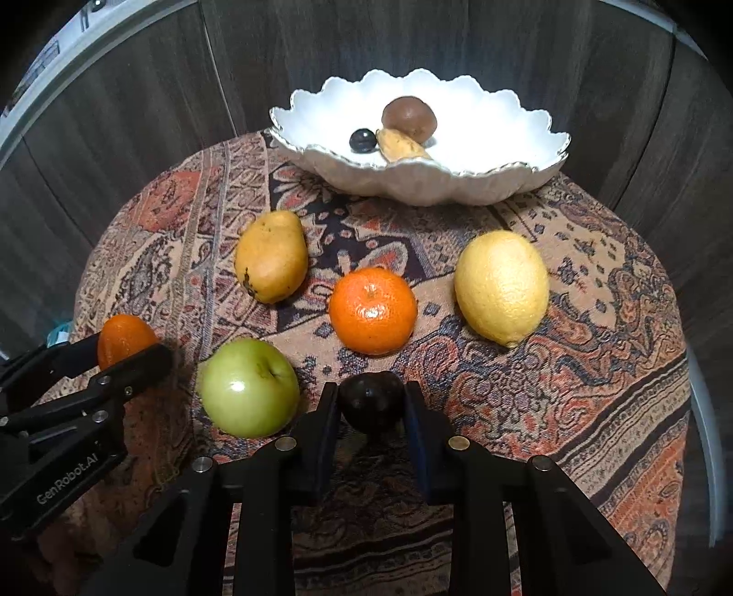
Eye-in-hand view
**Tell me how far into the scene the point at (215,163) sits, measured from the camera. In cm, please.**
Its depth is about 29 centimeters.

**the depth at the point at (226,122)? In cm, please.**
34 centimeters from the camera.

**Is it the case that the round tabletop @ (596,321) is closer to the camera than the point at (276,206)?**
yes

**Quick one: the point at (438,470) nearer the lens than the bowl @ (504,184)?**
yes

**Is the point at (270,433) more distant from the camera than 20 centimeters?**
no

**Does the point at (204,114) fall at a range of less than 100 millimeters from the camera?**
no

